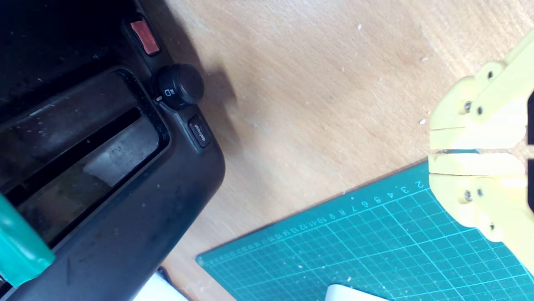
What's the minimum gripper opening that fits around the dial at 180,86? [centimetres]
Roughly 4.1 centimetres.

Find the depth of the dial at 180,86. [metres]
It's about 0.253 metres away.

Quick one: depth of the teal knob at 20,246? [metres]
Around 0.139 metres.

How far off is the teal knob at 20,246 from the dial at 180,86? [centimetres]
About 15.6 centimetres.

